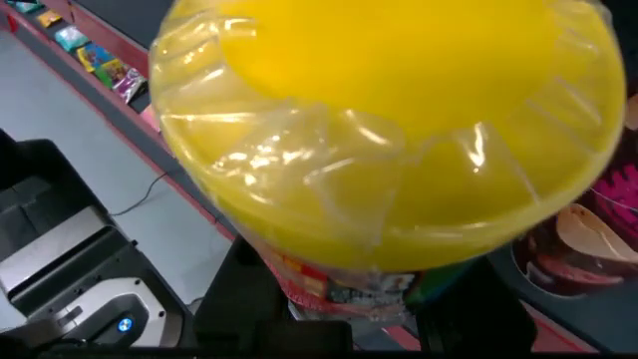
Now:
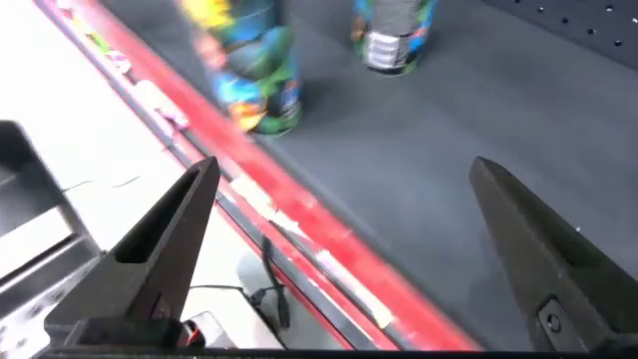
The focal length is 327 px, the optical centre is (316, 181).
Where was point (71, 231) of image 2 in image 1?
[103, 225]
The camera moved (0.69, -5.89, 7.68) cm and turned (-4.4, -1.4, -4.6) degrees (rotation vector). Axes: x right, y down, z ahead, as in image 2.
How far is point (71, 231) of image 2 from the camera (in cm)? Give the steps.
In image 1: (103, 225)
Lens distortion: small
Without the rotation = (103, 225) rotated by (4.4, 1.4, 4.6) degrees = (114, 183)
Shift in y = 183 − 231 = -48 px
Pixels from centre = 183 − 181 = 2 px
Depth = (focal length × move down − pixels from centre × move ahead) / shift = (327 × (-5.89) − 2 × 7.68) / (-48) = (-1926.03 − 15.36) / (-48) = -1941.39 / (-48) = 40.4 cm
